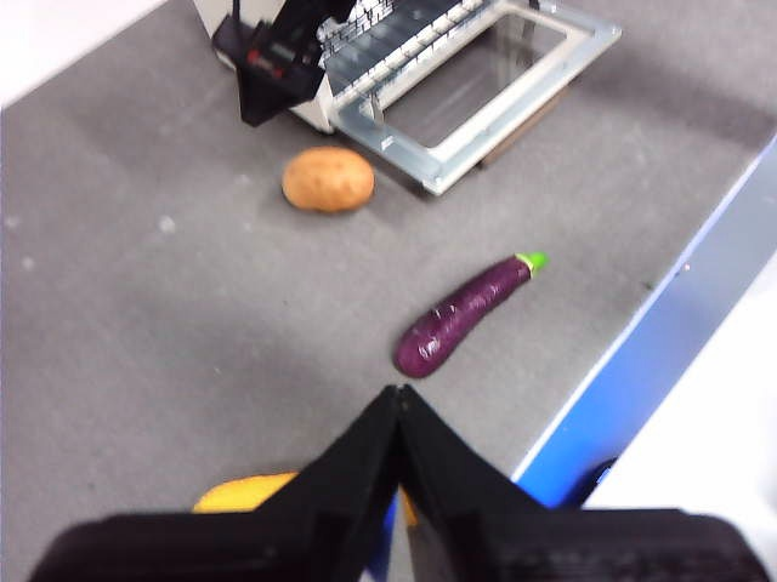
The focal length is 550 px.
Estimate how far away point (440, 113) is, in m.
0.61
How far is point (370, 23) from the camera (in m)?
0.70
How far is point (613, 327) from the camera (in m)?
0.47
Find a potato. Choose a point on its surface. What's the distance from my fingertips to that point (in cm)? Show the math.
Where the fingertips would meet: at (401, 424), depth ≈ 12.3 cm
Potato: at (328, 178), depth ≈ 53.1 cm
Forward = object depth − fingertip depth = 53.1 − 12.3 = 40.8 cm
Right of the fingertips ≈ -6.8 cm
Down from the fingertips ≈ -13.9 cm
Distance = √(forward² + right² + down²) = √(40.8² + (-6.8)² + (-13.9)²) = 43.6 cm
